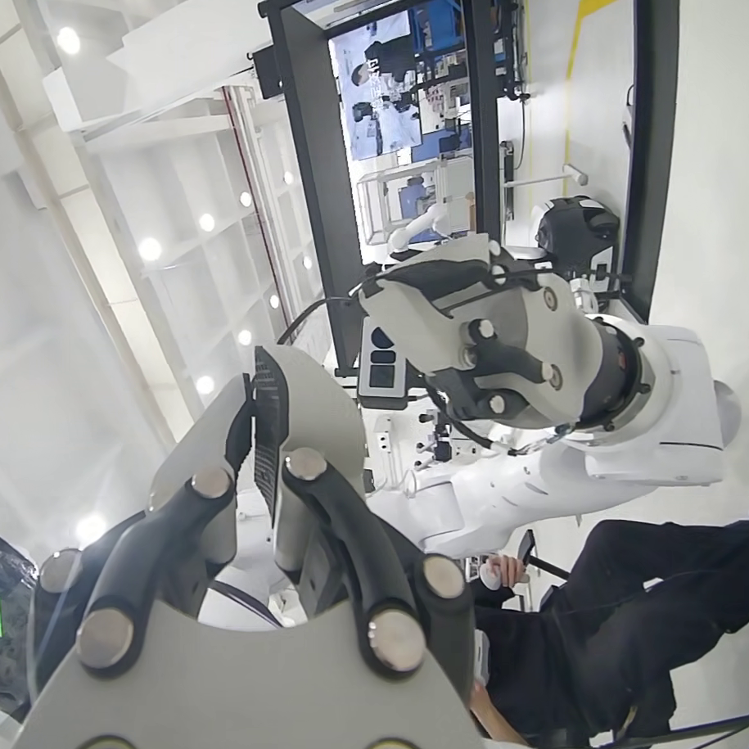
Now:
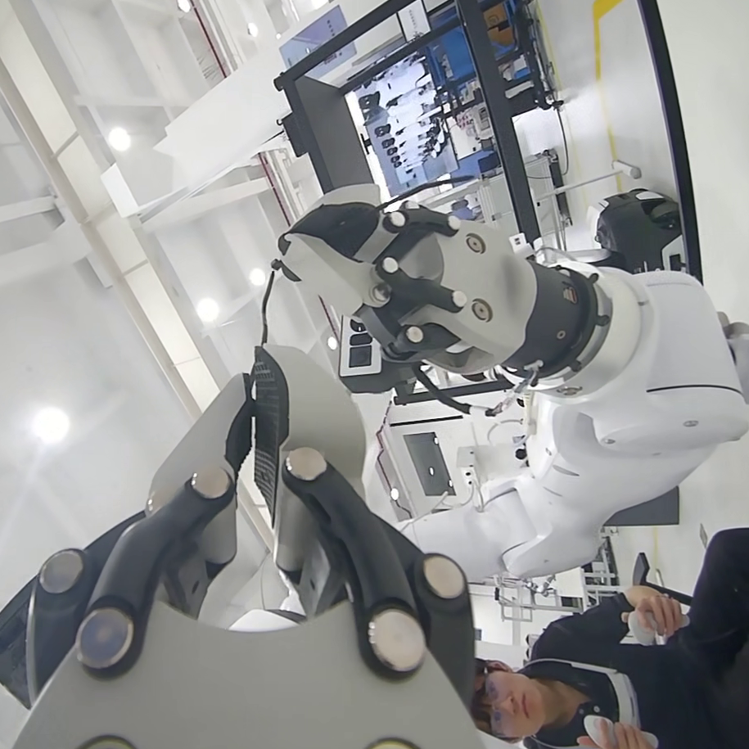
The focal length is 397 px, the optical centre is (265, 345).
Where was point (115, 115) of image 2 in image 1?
[67, 12]
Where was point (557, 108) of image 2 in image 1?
[522, 100]
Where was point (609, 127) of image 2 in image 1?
[568, 129]
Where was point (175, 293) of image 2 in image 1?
[116, 227]
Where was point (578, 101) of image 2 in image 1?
[544, 97]
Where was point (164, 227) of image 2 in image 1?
[109, 151]
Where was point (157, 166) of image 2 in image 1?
[109, 80]
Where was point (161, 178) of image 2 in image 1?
[112, 94]
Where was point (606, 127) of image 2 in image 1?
[565, 129]
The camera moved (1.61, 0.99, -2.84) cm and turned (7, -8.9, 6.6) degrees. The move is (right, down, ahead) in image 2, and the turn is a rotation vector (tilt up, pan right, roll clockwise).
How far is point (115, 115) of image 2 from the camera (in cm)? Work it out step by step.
Match in image 1: (67, 12)
Lens distortion: too large to triangulate
Depth by eye ≈ 338.7 cm
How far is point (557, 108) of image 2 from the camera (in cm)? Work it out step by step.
Match in image 1: (522, 100)
Lens distortion: too large to triangulate
Depth by eye ≈ 284.8 cm
